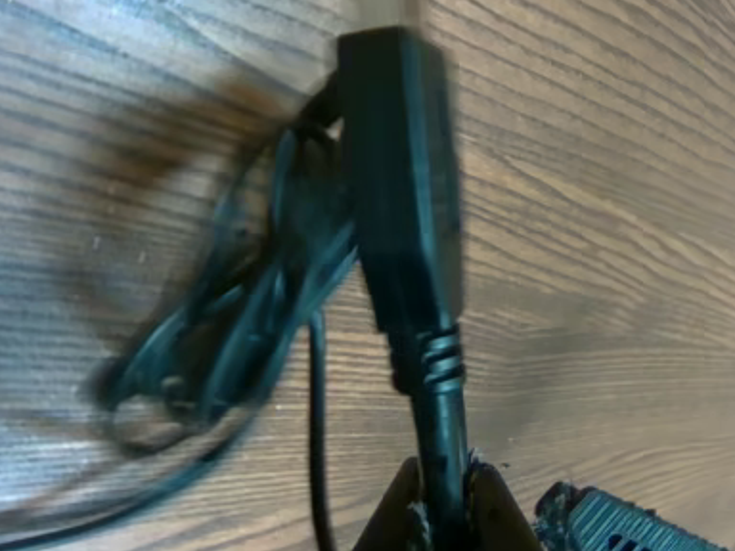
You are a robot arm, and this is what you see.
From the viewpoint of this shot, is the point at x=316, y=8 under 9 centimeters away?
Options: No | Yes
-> No
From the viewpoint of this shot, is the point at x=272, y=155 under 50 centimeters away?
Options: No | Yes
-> Yes
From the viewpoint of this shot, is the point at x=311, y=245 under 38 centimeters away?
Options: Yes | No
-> Yes
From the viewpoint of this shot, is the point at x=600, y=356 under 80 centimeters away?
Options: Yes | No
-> Yes
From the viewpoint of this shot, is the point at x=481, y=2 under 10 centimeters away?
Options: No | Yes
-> No
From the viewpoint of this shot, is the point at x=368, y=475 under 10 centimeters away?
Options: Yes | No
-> No
